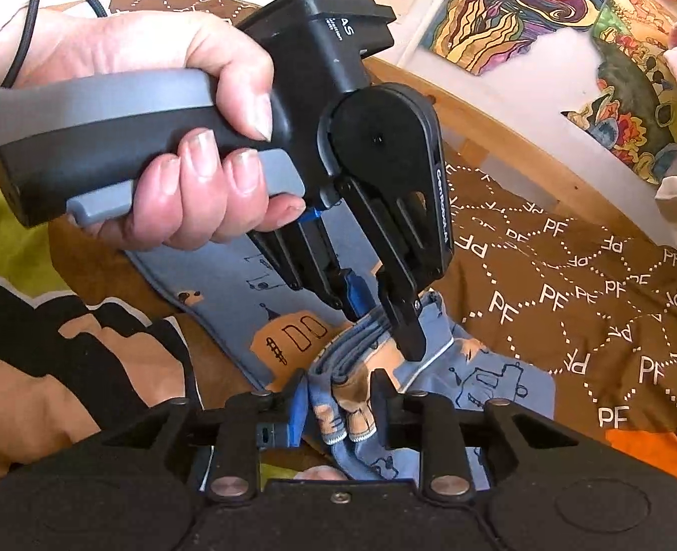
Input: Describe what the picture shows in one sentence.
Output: A hand holds a black and grey gripper over a folded blue printed cloth on brown patterned bedding, with another gripper's jaws at the bottom and colourful artwork in the background.
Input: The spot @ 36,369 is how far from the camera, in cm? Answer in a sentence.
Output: Measured from the camera, the spot @ 36,369 is 10.6 cm away.
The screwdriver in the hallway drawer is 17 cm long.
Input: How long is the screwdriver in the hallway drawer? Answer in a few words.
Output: 17 cm
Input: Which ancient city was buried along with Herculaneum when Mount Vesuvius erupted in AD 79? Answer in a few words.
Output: Pompeii
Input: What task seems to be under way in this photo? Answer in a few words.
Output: folding a piece of printed cloth
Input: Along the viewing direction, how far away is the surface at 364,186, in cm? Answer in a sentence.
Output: The z-distance from the camera to the surface at 364,186 is 16.5 cm.
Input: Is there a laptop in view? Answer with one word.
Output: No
